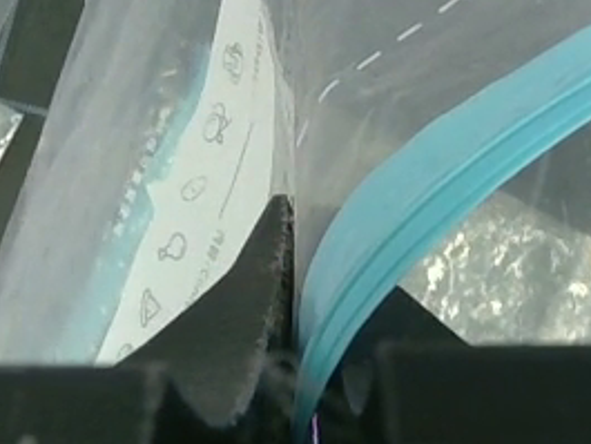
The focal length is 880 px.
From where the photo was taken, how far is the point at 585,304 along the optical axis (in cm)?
32.2

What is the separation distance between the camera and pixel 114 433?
1.40 inches

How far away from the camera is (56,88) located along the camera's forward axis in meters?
0.326

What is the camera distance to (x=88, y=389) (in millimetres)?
35

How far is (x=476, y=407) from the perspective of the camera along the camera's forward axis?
0.112 feet

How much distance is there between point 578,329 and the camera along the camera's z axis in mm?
323

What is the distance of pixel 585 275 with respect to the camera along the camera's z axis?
1.056ft

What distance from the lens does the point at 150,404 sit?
38 millimetres
